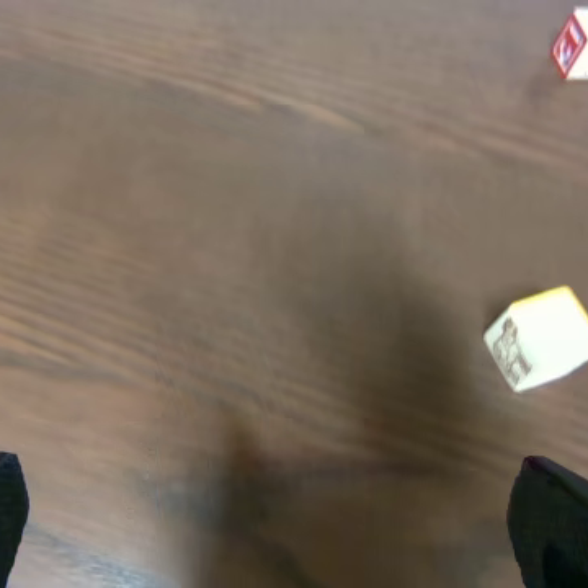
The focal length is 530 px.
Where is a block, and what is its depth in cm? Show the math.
Location: (544, 340)
Edge pixels: (499, 366), (583, 309)
Apparent span = sqrt((583 - 499)^2 + (366 - 309)^2) = 102 px
Real span ≈ 4.1 cm
Depth = focal length * real span / apparent span = 530 * 4.1 / 102 = 21.3 cm
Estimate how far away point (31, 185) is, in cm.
28.4
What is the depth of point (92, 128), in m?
0.305
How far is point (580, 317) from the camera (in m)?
0.219
